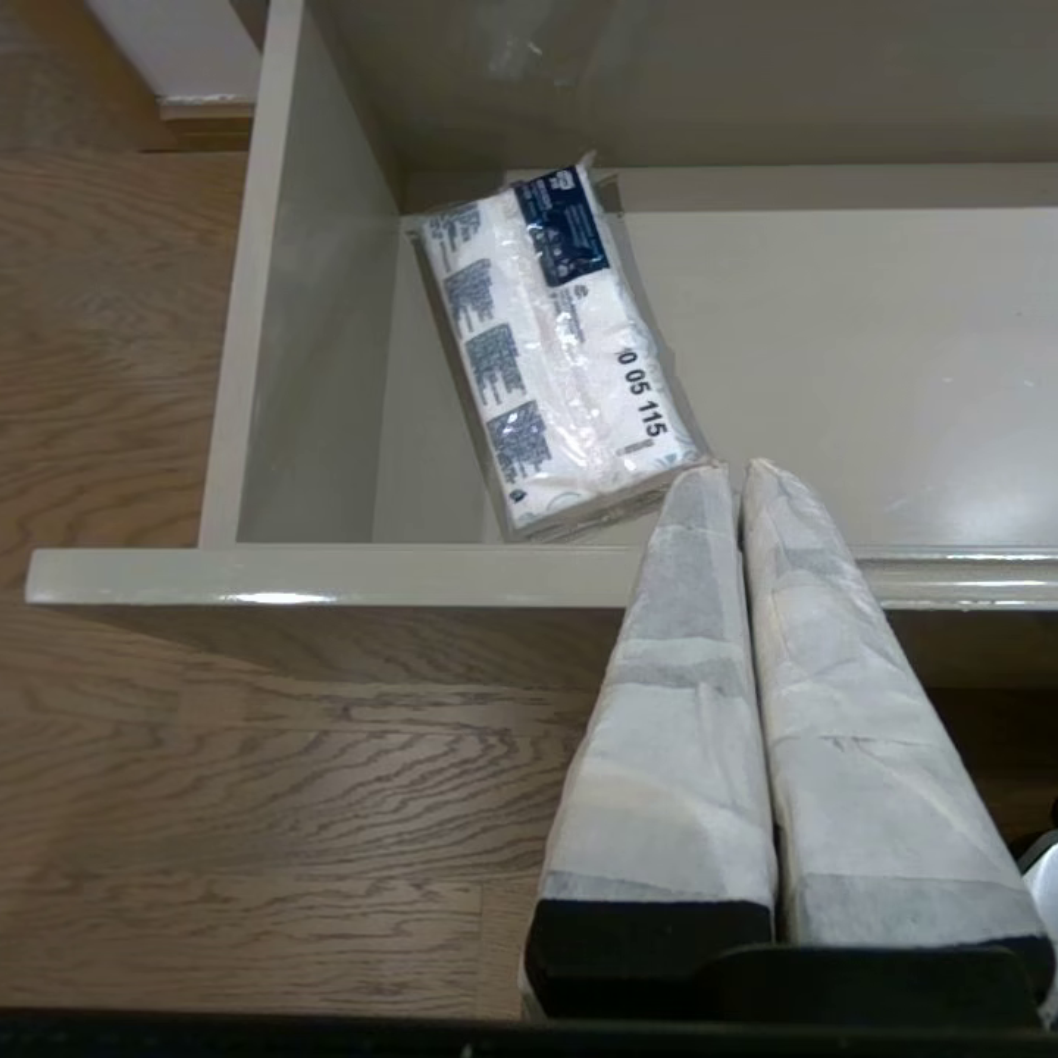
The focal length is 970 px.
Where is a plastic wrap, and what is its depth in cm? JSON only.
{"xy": [592, 443], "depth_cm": 48.8}
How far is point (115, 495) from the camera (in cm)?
96.4
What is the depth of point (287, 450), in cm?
41.0
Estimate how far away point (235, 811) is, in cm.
87.7
